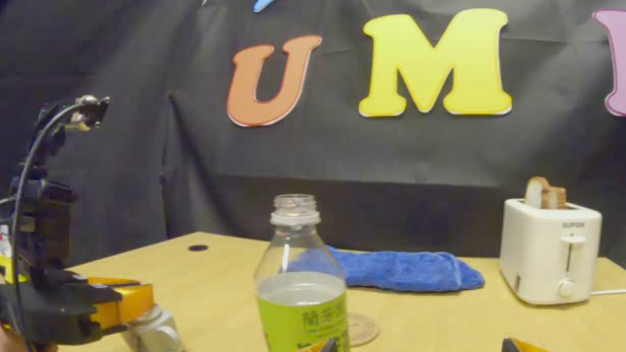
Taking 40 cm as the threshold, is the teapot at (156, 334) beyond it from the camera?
No.
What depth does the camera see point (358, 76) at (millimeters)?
~797 mm.
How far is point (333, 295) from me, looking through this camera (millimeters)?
~197 mm.
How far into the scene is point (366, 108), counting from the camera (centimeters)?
~79.1 cm.
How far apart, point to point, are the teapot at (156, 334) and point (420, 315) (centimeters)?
~34.2 cm.
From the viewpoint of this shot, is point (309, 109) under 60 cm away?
No.
